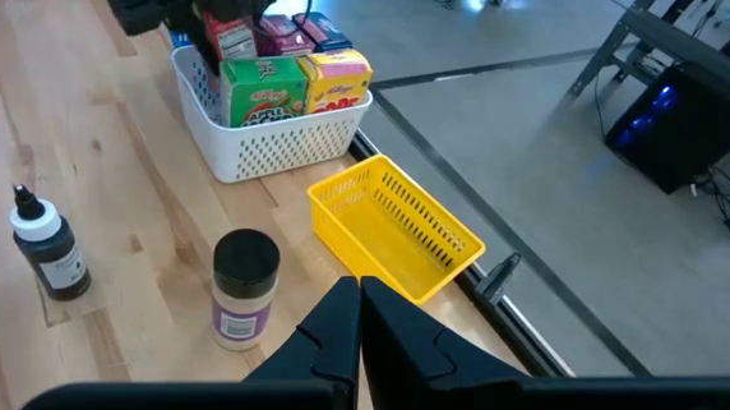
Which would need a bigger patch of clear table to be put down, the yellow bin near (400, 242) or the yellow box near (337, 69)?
The yellow bin.
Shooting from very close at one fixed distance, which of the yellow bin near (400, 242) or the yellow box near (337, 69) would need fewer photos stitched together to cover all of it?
The yellow box.
